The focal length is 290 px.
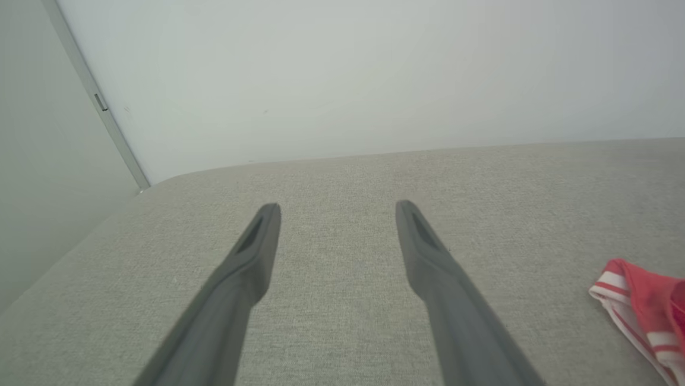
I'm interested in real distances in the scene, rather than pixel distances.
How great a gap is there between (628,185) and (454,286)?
0.367 meters

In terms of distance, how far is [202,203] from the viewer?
15.47 inches

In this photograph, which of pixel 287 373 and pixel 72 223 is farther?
pixel 72 223

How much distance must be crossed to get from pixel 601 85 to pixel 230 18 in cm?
71.6

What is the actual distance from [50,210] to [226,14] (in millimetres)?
485

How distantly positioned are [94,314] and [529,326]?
347 millimetres

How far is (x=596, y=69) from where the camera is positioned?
0.513 metres

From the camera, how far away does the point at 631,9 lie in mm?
455

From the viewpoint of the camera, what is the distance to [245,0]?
0.516 m

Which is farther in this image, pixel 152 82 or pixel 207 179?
pixel 152 82

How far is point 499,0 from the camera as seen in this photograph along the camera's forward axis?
47.4 cm

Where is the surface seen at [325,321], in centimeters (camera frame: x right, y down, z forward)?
(-1.2, 9.3, 21.3)

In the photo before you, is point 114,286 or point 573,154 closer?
point 114,286

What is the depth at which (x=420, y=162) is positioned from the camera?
406mm

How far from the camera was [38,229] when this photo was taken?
513mm

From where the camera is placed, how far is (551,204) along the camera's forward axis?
28.7cm

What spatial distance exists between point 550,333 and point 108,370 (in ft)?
1.003

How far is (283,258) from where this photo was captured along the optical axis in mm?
272

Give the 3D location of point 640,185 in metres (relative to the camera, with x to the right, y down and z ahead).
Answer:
(0.325, -0.008, 0.294)

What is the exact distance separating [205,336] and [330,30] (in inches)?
22.46

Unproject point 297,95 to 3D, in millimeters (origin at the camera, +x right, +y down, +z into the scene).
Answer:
(-91, -200, 599)

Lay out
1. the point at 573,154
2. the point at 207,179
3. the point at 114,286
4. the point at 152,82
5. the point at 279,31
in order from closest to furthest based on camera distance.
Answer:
the point at 114,286 < the point at 573,154 < the point at 207,179 < the point at 279,31 < the point at 152,82

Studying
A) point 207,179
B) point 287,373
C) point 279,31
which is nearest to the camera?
point 287,373
